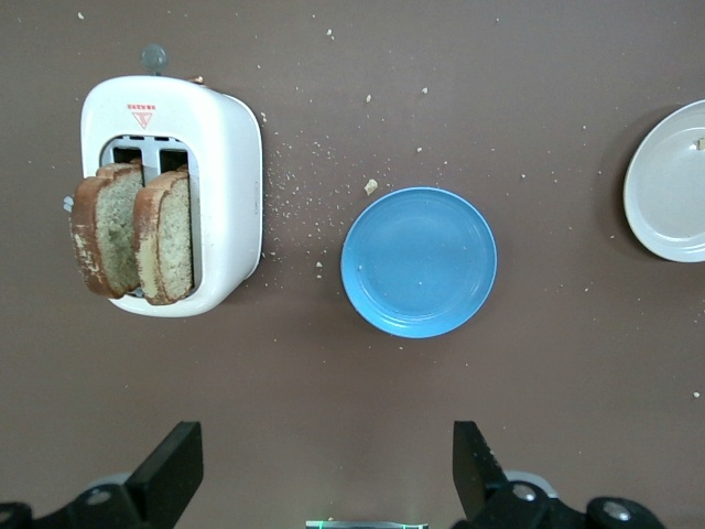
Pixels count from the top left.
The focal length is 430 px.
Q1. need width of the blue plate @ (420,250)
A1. Somewhere near 19.6 cm.

